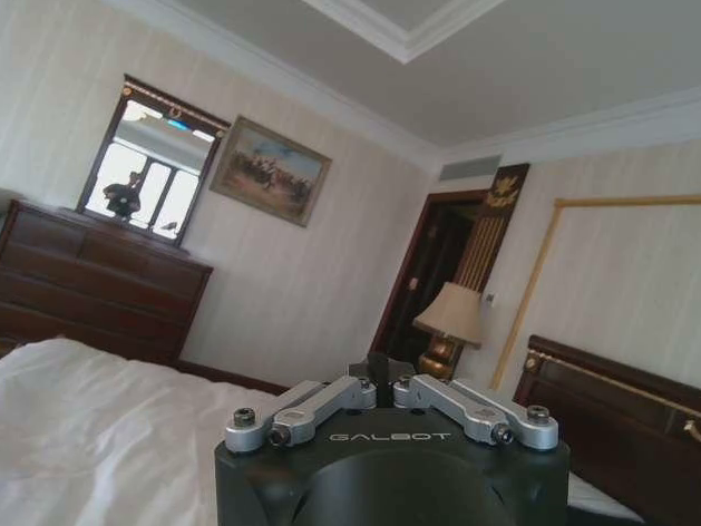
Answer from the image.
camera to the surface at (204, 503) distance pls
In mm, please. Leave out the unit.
814

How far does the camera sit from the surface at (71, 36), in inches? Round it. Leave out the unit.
114

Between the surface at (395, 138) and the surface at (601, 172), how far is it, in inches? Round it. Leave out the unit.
73

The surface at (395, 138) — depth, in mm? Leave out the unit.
3847

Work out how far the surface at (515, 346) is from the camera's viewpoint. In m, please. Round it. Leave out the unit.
2.49

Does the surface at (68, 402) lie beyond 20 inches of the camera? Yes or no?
yes

